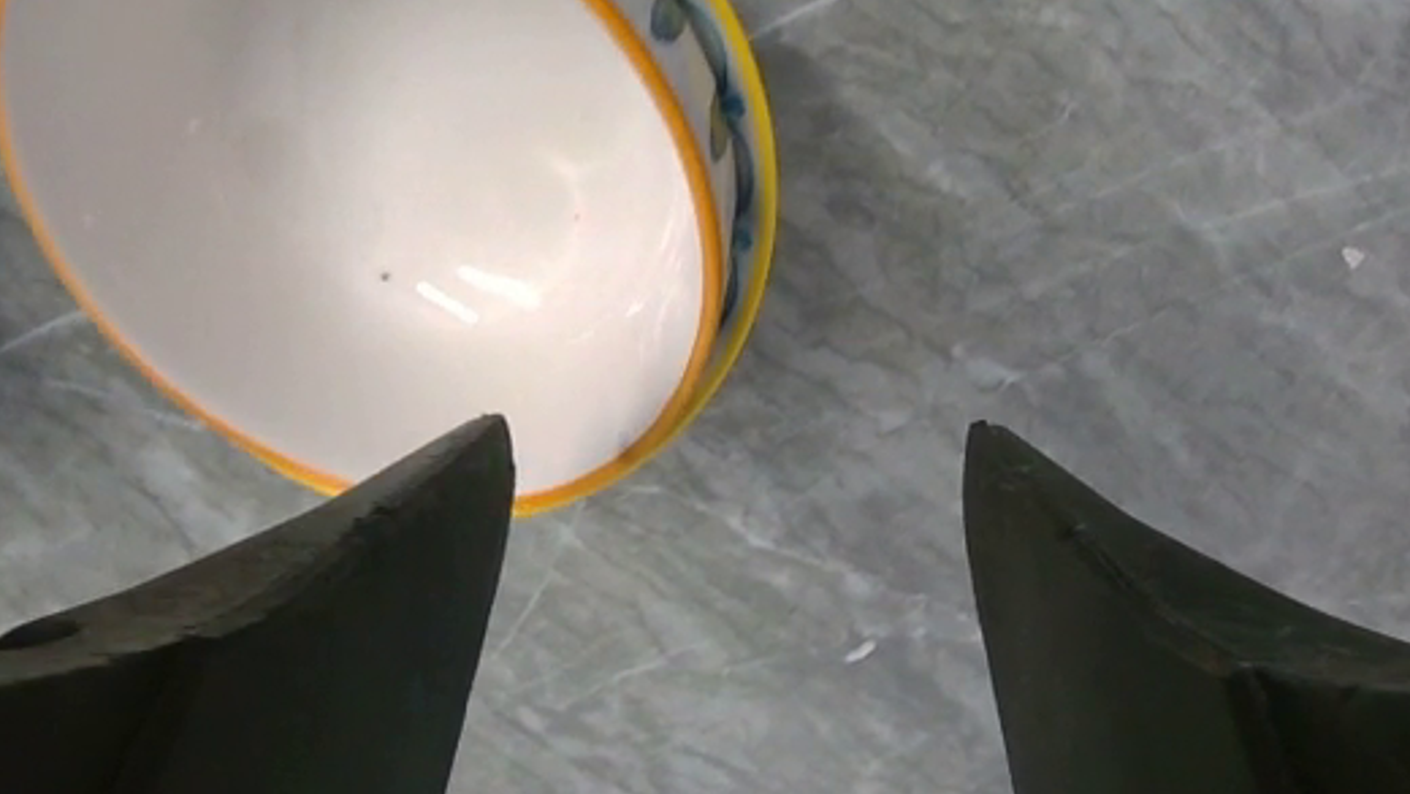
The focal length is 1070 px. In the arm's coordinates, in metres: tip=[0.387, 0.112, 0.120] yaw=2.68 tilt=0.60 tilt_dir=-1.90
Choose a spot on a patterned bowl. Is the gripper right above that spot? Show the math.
Patterned bowl: pixel (389, 207)
Where the gripper would land: (792, 270)
Offset right in the picture ≈ -0.076 m
Offset up in the picture ≈ 0.023 m
Picture right, in the arm's axes = (cos(yaw), sin(yaw)) = (cos(2.68), sin(2.68)) = (-0.895, 0.445)
Picture up, in the arm's axes = (-sin(yaw), cos(yaw)) = (-0.445, -0.895)
Move = offset right · picture right + offset up · picture up = -0.076 · (-0.895, 0.445) + 0.023 · (-0.445, -0.895) = (0.058, -0.054) m
Target = tip + move = (0.387, 0.112) + (0.058, -0.054) = (0.445, 0.058) m
Distance to move = √(0.058² + (-0.054)²) = 0.079 m
Lined up (within 0.02 m)? 0.079 ≥ 0.02, so no
